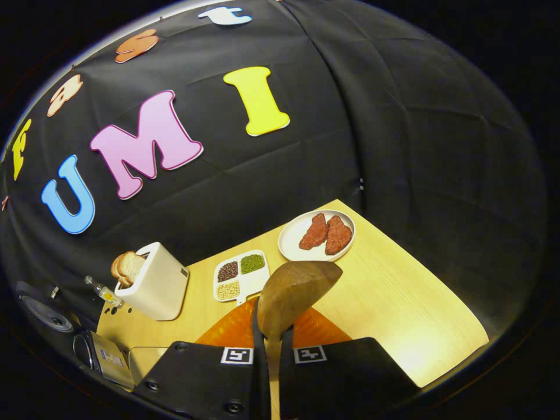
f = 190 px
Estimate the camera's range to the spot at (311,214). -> 54.1 cm.
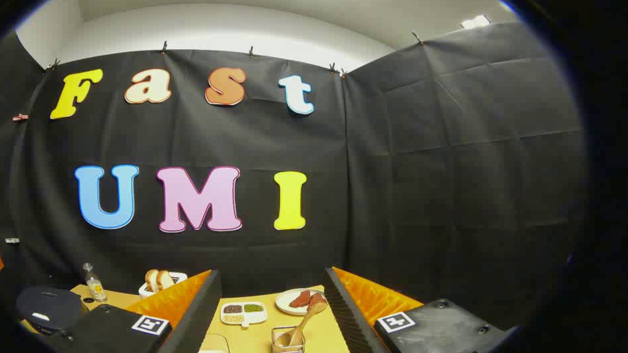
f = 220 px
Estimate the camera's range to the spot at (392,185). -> 104.9 cm.
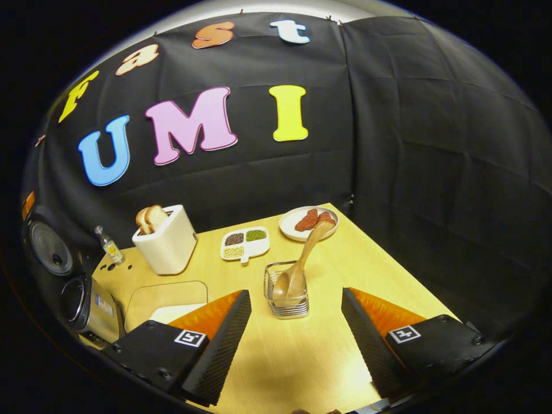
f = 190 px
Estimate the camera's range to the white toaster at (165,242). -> 43.7 cm.
